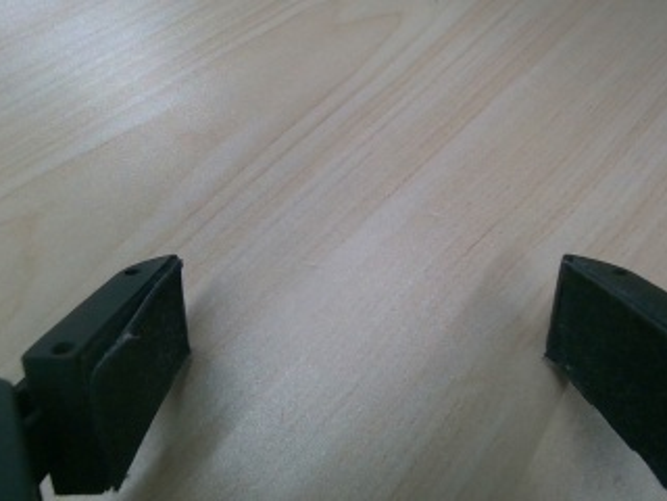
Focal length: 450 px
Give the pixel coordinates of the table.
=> [299, 157]
